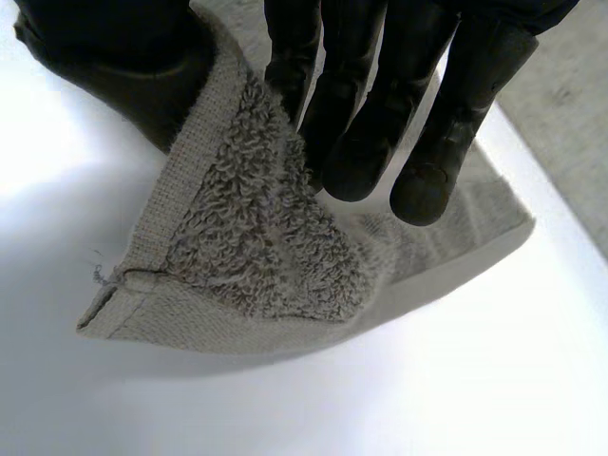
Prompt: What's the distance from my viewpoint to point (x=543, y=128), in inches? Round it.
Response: 21 inches.

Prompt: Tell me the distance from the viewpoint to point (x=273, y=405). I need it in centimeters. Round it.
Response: 17 centimeters.

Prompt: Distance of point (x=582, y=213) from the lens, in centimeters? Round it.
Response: 53 centimeters.

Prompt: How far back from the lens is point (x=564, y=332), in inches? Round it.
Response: 12 inches.

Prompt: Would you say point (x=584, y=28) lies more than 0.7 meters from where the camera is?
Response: No.

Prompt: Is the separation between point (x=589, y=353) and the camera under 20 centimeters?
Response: No.

